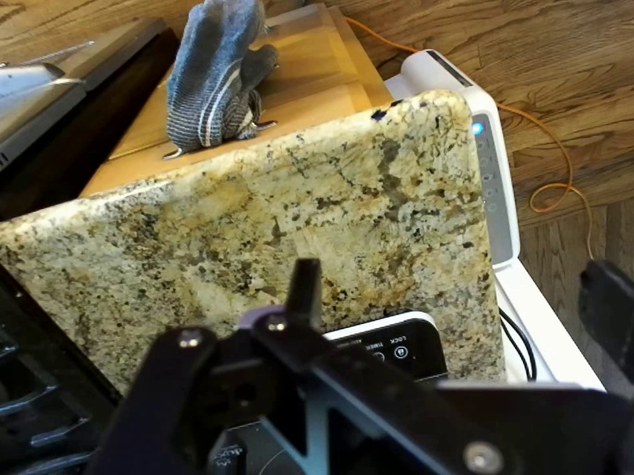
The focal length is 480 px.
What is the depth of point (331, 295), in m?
0.494
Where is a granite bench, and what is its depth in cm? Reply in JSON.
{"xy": [235, 218], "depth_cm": 42.8}
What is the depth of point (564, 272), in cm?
182.1
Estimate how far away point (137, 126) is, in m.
0.696
